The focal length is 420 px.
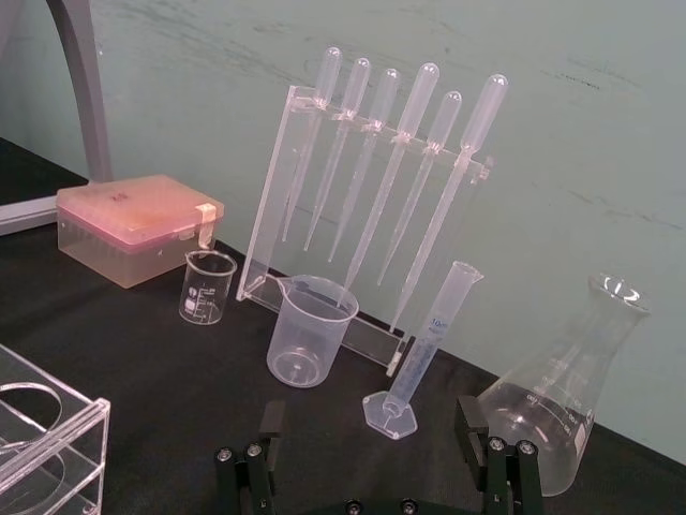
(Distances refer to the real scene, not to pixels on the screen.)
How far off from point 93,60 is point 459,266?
353 mm

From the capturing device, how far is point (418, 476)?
0.911ft

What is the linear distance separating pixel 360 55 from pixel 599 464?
0.56 metres

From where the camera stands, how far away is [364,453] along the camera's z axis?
281 mm

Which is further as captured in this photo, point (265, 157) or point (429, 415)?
point (265, 157)

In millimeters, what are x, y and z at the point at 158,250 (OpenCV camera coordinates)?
(-160, -12, 355)

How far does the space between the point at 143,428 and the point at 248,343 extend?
106 millimetres

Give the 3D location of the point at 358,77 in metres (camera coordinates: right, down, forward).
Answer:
(0.008, -0.136, 0.307)

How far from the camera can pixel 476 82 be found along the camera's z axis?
1.806 feet

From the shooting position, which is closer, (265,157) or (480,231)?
(480,231)

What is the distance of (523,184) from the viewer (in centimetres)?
56.4

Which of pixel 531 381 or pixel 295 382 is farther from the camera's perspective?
pixel 295 382

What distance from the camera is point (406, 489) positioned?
0.875ft

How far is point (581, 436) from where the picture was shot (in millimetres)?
283

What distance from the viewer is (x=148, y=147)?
0.77 meters

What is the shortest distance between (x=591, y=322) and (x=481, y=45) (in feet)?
1.37

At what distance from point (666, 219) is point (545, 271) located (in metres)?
0.15

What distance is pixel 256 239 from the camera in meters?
0.36

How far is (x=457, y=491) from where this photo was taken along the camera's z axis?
0.28 m

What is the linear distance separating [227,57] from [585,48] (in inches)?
19.87

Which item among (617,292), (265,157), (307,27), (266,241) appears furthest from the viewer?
(265,157)

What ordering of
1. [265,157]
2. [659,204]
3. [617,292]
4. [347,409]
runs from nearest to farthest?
[617,292] < [347,409] < [659,204] < [265,157]

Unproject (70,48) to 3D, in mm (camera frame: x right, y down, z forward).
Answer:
(-228, -178, 345)
